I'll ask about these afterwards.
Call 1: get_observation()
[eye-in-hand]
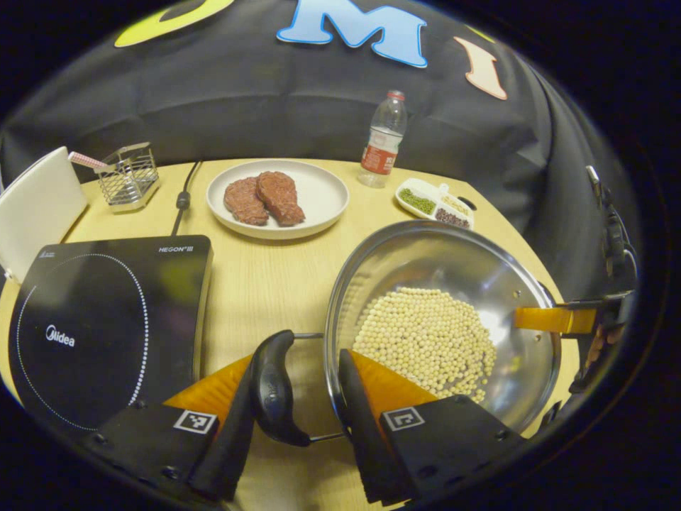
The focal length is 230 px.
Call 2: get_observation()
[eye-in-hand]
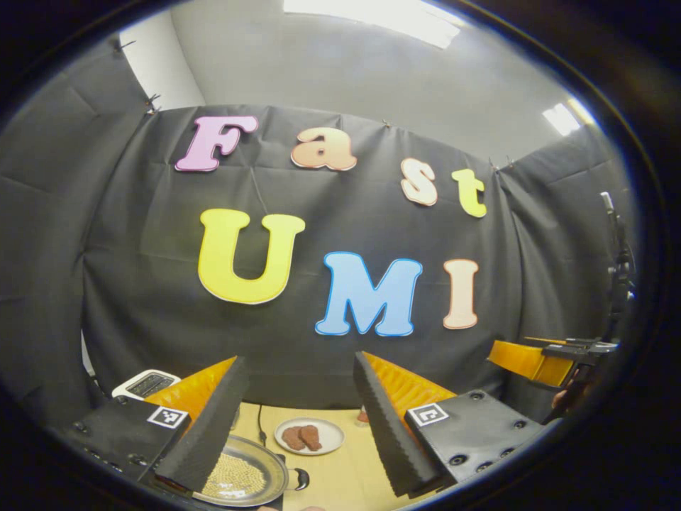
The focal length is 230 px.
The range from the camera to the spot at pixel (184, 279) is 59.8 cm.
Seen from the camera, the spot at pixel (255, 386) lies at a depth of 62.3 cm.
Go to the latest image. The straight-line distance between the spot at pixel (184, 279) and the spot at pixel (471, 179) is 132.5 cm.
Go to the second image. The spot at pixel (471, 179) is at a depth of 94.5 cm.
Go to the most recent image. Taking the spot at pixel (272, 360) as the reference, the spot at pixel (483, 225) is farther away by 26.5 cm.
